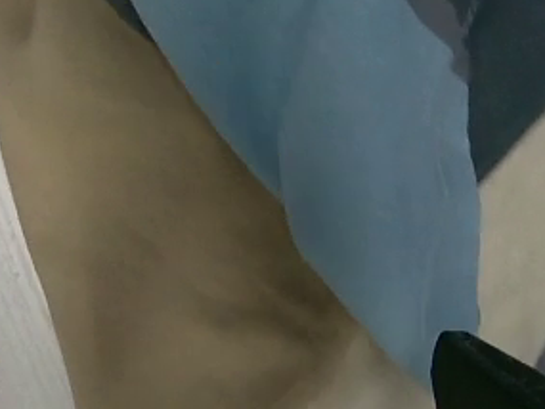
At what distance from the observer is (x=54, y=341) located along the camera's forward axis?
0.221 metres

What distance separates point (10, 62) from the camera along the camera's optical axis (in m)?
0.189

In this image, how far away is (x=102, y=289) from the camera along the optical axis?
0.191 m

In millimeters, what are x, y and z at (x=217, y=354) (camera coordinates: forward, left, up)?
(189, 14, -38)

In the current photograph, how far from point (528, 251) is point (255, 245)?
8.3 centimetres

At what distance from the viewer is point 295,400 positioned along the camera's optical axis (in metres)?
0.195

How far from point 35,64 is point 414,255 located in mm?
103

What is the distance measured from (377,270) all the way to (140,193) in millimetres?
63

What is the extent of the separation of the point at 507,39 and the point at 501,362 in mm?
111

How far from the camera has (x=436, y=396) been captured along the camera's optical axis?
147mm

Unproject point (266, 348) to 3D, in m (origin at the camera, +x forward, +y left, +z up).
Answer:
(0.191, 0.002, -0.037)

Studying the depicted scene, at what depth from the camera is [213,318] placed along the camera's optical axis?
0.188 m

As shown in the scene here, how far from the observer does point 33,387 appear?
0.729 feet

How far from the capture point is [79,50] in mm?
182

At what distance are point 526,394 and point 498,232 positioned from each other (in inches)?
4.59

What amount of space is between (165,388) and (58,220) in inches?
2.04

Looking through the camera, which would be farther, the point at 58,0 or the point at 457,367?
the point at 58,0

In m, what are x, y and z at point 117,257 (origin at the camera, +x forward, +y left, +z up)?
(0.189, 0.039, -0.014)

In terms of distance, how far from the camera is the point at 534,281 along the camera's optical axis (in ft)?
0.717
